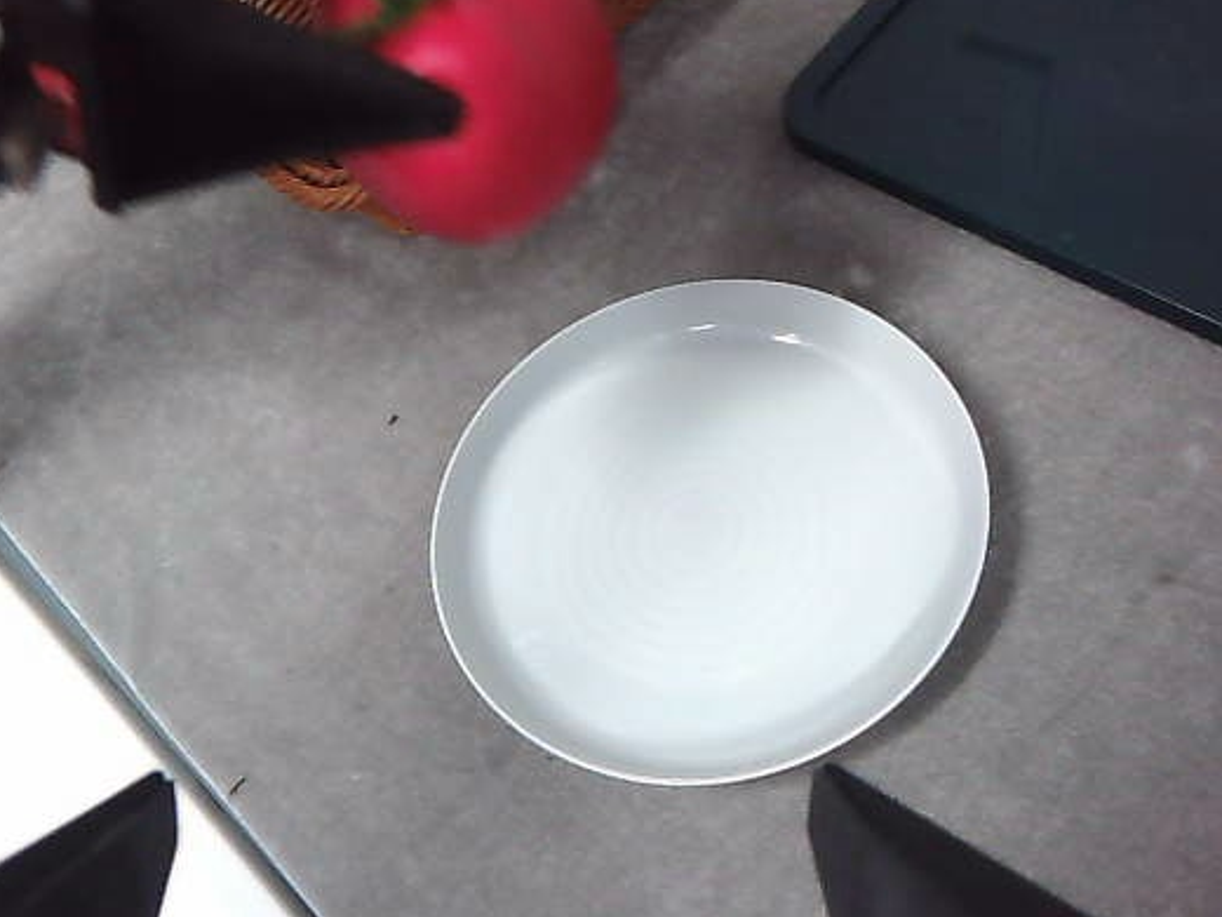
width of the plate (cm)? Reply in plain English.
I'd estimate 18.5 cm.
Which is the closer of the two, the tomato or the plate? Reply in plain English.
It looks like the tomato is nearer.
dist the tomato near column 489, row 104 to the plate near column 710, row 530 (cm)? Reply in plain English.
Best guess: 16.7 cm.
